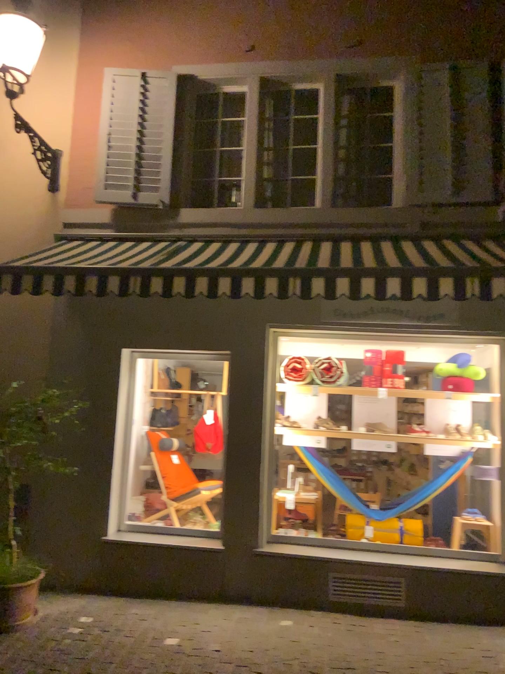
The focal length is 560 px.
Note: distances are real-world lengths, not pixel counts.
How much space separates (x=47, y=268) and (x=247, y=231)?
1.68 metres

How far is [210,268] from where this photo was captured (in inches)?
164

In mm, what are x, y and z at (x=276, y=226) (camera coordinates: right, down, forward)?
(220, -919, 4984)

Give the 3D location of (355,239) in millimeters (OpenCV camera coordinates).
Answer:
(831, -722, 4488)

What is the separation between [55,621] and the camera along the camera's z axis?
167 inches

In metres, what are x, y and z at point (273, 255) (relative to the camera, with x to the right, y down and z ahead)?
(0.17, -0.57, 4.28)

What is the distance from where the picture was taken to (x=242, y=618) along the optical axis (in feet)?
14.6

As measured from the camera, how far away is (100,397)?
4.98 meters

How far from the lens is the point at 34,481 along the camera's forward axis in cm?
462

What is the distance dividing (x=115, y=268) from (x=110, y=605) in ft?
8.96

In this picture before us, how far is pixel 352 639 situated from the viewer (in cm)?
403

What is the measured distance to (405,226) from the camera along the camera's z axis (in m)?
4.76

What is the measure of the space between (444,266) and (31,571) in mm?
3816

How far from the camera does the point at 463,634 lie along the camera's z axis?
4305 millimetres

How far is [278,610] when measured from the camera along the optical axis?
186 inches
